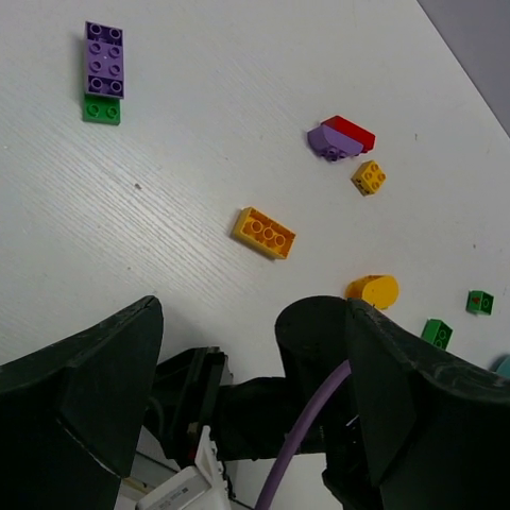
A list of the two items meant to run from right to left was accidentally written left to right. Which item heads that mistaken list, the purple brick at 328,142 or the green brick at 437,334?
the purple brick
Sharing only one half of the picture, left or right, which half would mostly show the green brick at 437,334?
right
